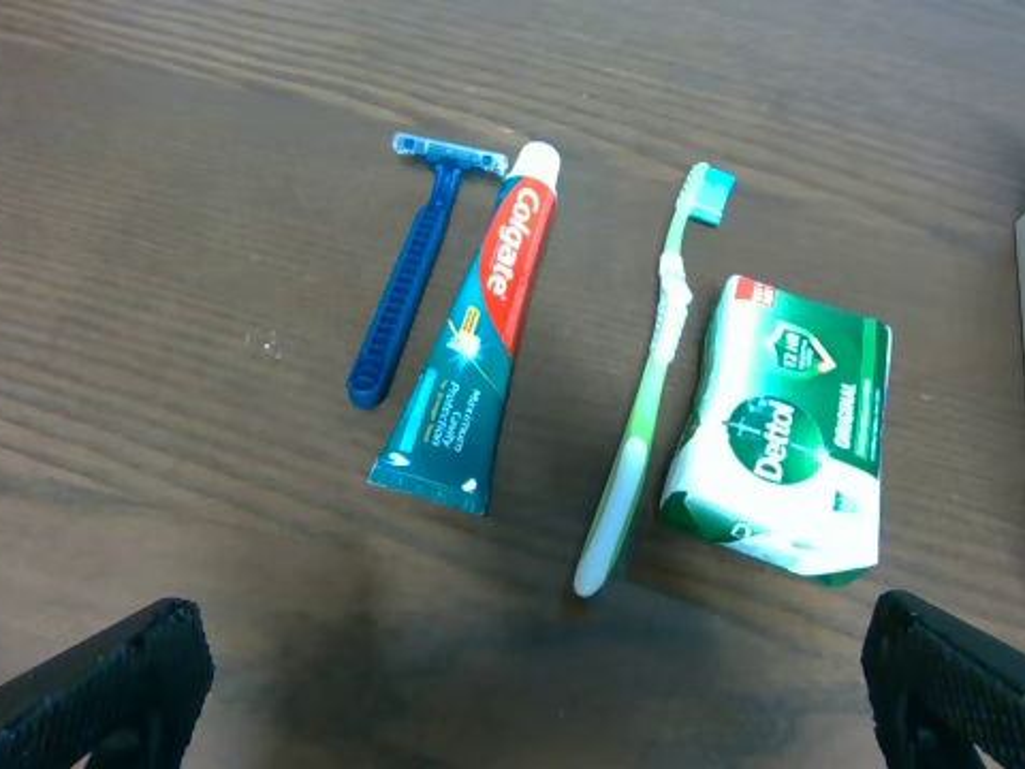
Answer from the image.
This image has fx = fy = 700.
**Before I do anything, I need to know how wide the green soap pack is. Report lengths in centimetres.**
5.2 centimetres

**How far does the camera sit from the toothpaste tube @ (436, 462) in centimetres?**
20.3 centimetres

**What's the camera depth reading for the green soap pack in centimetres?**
18.7 centimetres

